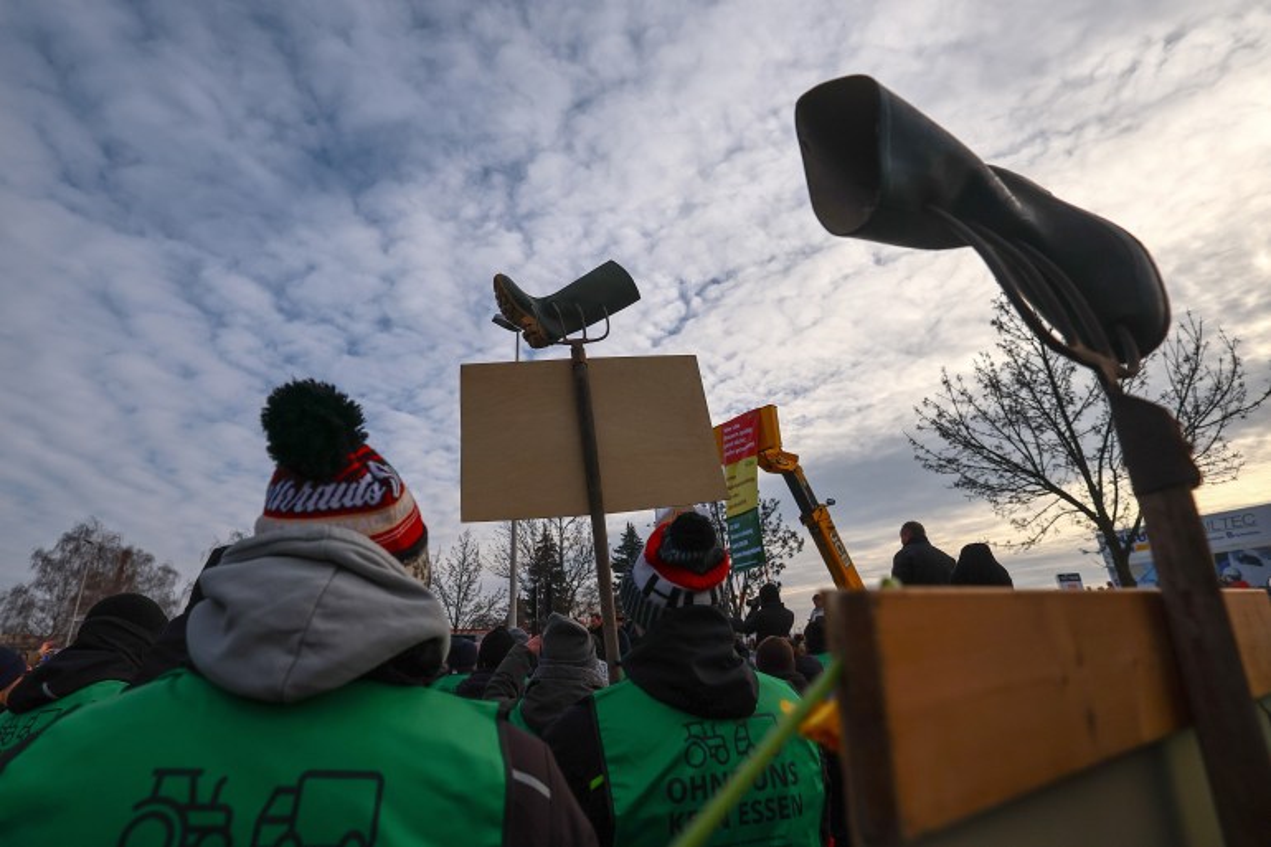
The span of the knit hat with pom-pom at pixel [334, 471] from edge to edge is 0.2 m.
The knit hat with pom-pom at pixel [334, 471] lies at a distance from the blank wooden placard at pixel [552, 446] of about 1.0 m.
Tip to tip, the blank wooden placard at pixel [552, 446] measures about 0.7 m.
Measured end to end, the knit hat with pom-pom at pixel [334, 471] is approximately 0.3 m.
